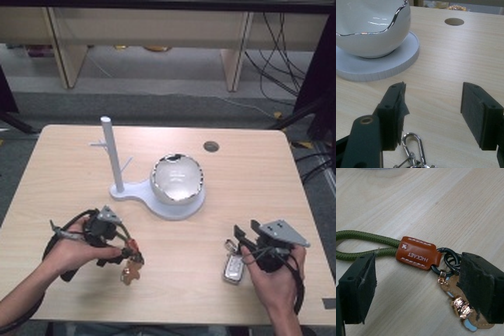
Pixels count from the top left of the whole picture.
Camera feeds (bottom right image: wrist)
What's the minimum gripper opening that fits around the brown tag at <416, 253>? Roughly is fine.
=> Approx. 2cm.
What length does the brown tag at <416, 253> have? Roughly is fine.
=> Approx. 4cm.
